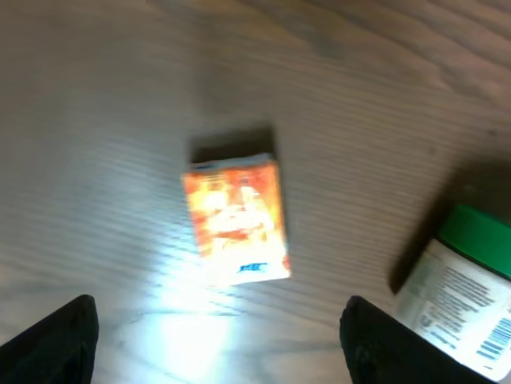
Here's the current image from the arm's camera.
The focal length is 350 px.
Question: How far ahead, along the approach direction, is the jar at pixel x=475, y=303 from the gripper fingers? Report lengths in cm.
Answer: ~6.8 cm.

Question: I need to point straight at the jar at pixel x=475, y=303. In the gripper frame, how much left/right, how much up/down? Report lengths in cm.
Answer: 13.9 cm right, 6.1 cm down.

